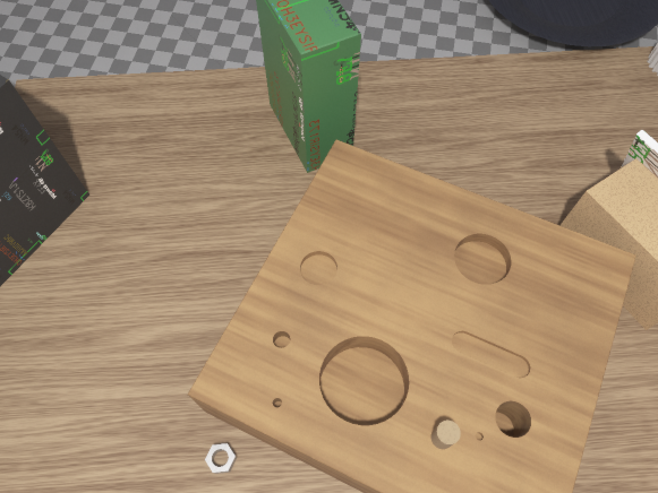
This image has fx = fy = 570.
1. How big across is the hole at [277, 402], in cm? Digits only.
0.5
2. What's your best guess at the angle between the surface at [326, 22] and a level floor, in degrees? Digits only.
0
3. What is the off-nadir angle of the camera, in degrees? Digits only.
27
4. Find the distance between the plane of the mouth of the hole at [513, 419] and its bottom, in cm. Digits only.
3.3
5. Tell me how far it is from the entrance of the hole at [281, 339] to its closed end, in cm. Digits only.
1.0
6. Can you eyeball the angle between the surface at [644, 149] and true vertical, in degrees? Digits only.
20
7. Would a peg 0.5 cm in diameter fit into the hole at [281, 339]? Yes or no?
Yes.
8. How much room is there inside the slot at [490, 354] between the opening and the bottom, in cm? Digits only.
0.3
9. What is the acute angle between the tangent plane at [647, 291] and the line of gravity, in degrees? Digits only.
0
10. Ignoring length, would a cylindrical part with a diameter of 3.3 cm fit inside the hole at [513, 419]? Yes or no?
No.
